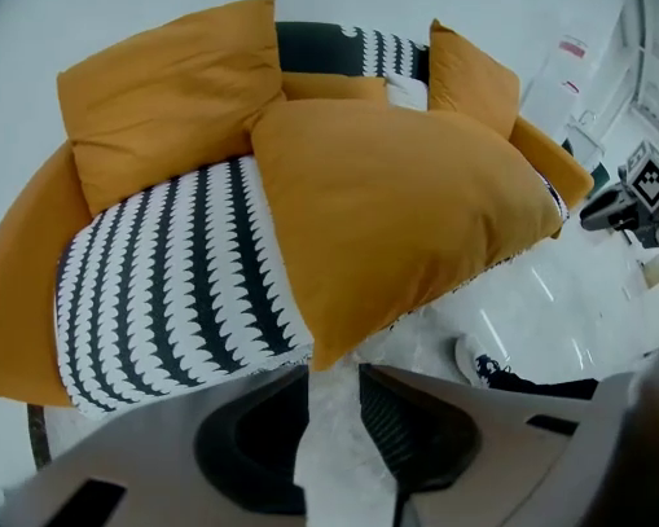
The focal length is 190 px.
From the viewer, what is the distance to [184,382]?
0.641ft

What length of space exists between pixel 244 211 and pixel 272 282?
0.128 m

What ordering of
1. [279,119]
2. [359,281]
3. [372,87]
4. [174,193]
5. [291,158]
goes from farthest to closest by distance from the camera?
1. [372,87]
2. [174,193]
3. [279,119]
4. [291,158]
5. [359,281]

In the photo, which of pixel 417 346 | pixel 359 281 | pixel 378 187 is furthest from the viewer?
pixel 417 346

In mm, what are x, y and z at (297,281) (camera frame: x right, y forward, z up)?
(-29, 173, -16)

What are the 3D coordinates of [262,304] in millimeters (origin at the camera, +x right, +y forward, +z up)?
(-80, 223, -49)

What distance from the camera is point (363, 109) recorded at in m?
0.245

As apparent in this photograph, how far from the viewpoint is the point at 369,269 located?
15.7 cm

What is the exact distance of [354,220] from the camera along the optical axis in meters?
0.170

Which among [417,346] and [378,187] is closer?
[378,187]

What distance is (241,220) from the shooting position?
0.271 m

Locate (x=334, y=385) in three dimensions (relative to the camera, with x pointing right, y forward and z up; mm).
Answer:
(13, 490, -338)

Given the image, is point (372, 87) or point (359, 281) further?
point (372, 87)

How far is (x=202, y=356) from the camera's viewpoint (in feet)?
0.657

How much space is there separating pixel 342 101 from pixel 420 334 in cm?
64.0

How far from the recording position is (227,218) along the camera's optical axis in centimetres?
27.3

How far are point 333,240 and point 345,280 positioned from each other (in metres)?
0.036

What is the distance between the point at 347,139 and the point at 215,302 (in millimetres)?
257

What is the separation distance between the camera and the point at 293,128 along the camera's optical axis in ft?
0.778

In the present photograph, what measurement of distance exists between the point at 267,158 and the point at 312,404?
22.32 inches

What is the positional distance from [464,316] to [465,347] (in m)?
0.174

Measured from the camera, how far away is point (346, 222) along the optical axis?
170 mm
